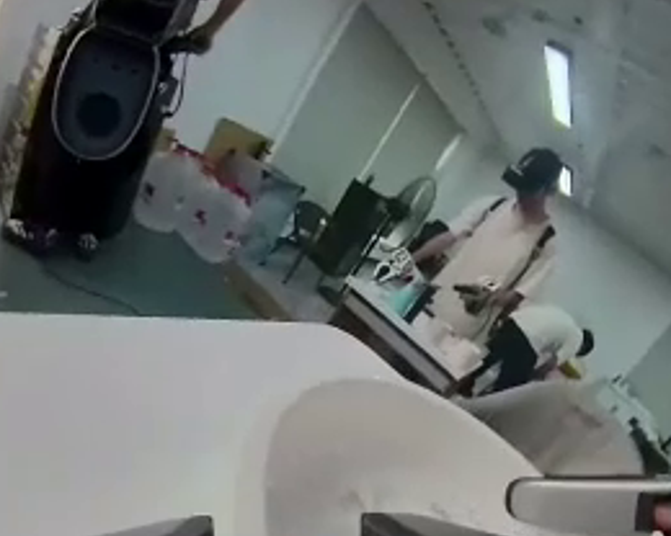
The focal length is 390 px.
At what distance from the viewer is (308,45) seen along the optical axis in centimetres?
313.3

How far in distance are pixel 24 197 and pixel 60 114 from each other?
0.461 m

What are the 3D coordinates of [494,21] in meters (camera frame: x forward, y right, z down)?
(2.971, 1.334, -2.062)

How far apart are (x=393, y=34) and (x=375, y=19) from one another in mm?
294

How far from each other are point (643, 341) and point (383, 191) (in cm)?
362.2

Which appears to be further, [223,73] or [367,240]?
[367,240]

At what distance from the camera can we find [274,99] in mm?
3217

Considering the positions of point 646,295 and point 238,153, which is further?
point 646,295

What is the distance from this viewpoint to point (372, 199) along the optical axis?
13.736 feet

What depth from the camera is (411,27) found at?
359.6 centimetres

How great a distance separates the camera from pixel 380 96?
402.7 centimetres

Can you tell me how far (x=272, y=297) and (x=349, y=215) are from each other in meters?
1.717

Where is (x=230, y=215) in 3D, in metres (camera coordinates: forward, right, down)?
(2.453, -0.665, -0.351)

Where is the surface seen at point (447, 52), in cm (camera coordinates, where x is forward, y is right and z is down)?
(397.4, 121.9, -231.6)

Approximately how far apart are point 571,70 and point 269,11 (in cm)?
219.3

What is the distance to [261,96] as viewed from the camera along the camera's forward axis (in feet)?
10.243

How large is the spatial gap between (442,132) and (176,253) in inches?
145.17

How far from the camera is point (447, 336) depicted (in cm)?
157.2

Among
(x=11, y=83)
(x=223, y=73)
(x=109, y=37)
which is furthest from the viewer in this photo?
(x=223, y=73)

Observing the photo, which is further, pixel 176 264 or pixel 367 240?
pixel 367 240

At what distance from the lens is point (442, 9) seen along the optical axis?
3254mm

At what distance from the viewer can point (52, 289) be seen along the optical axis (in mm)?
1300

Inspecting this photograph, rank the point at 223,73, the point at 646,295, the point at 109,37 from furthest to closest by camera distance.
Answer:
1. the point at 646,295
2. the point at 223,73
3. the point at 109,37
